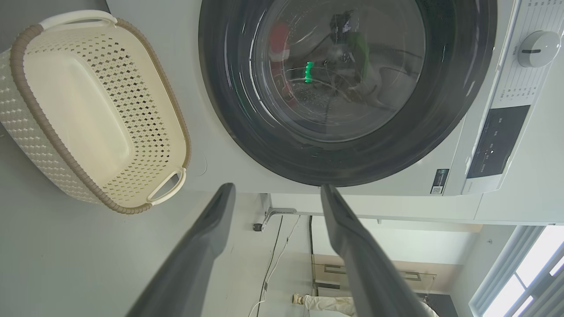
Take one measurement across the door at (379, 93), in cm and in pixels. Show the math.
True span: about 43.6 cm
Endpoints: (208, 93), (477, 93)
Span in the image = 477 - 208 = 269 px
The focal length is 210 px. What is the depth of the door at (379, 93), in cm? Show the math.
Distance = focal length * true span / span in the image = 210 * 43.6 / 269 = 34.0 cm
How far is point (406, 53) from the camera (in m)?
0.36
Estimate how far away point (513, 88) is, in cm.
30.1
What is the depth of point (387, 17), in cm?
34.8
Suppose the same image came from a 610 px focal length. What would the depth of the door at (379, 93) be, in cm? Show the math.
Distance = focal length * true span / span in the image = 610 * 43.6 / 269 = 98.9 cm
